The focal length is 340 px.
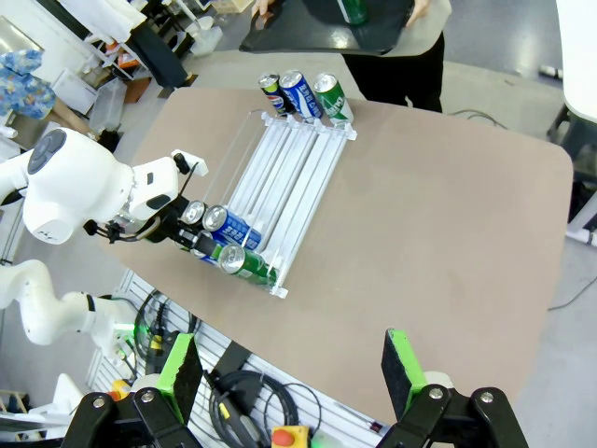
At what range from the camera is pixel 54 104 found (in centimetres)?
213.0

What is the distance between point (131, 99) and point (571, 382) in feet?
12.55

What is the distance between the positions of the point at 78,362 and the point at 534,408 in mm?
2896

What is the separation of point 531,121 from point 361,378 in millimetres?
1612

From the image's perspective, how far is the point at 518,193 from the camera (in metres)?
0.53

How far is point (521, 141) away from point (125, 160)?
2.78m

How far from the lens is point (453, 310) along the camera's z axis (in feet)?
1.71

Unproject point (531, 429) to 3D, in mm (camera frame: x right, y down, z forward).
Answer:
(953, 816, 989)

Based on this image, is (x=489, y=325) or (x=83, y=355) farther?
(x=83, y=355)

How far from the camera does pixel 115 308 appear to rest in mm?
916

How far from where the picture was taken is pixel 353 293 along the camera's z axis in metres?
0.60

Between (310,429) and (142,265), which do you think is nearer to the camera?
(310,429)

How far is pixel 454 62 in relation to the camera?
5.547 feet

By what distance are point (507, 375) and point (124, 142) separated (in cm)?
307.8

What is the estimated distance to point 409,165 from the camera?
636 mm

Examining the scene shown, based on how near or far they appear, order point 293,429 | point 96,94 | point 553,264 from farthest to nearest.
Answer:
point 96,94
point 293,429
point 553,264

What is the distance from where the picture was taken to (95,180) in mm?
359

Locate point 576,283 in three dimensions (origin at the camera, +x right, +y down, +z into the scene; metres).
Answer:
(1.204, 0.223, 1.112)

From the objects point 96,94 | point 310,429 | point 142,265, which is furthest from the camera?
point 96,94

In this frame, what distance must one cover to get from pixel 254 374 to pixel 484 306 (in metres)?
0.54

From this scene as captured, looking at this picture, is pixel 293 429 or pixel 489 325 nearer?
pixel 489 325

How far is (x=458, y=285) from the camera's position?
0.53m

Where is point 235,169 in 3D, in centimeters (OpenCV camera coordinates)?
(-15.8, -15.2, 81.0)
